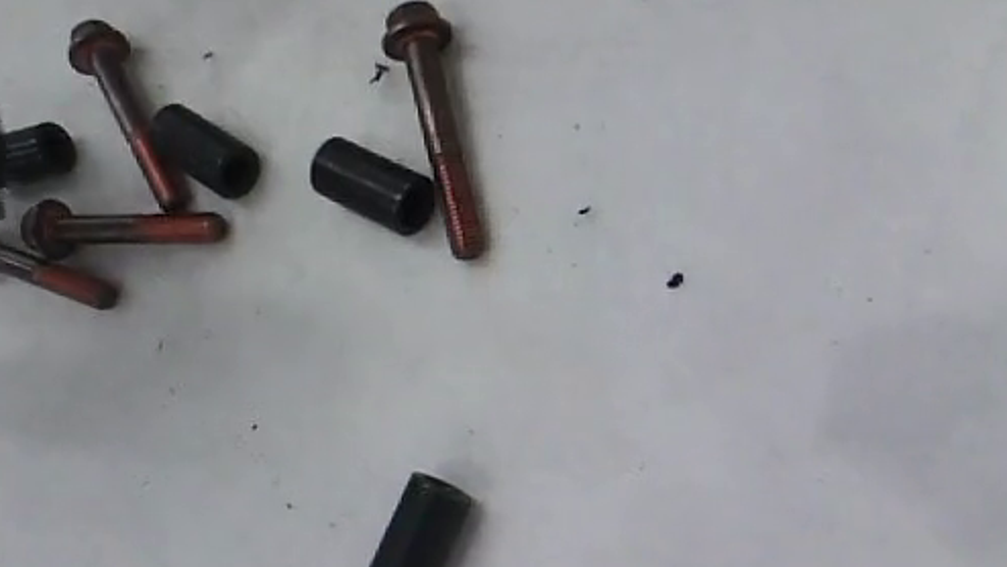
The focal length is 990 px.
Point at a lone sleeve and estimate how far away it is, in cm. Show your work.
Location: (416, 543)
Endpoints: (385, 529), (454, 561)
Apparent span = √((454 − 385)² + (561 − 529)²) = 76 px
Physical span ≈ 2.1 cm
Distance = focal length × physical span / apparent span = 990 × 2.1 / 76 = 27.4 cm
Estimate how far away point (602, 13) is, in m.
0.276
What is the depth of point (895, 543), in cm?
22.8
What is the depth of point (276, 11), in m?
0.325
